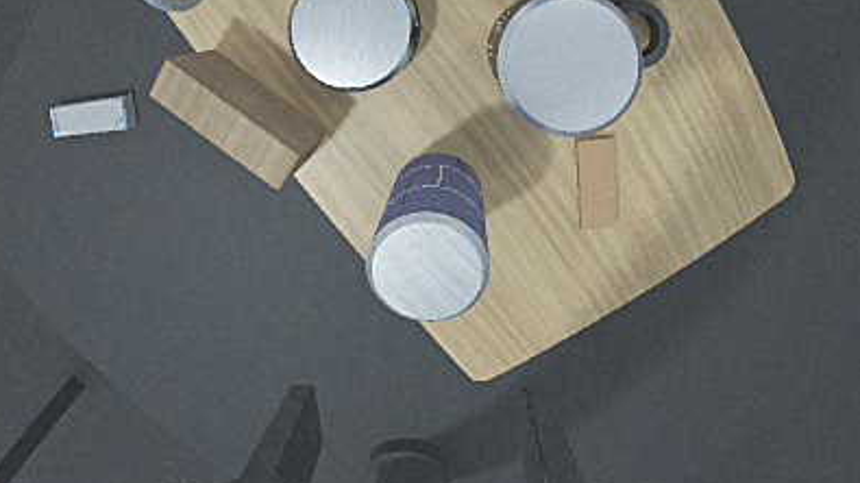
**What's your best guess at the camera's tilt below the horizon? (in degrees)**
64 degrees

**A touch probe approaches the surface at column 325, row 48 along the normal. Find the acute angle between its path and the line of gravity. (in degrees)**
0 degrees

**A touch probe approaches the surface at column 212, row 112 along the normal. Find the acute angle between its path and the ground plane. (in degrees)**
89 degrees

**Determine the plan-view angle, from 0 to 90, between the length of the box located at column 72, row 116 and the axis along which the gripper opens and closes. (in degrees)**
0 degrees

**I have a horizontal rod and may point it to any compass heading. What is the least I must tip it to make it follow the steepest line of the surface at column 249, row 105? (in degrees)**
89 degrees

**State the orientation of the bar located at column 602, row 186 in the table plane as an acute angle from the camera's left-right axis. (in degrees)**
81 degrees

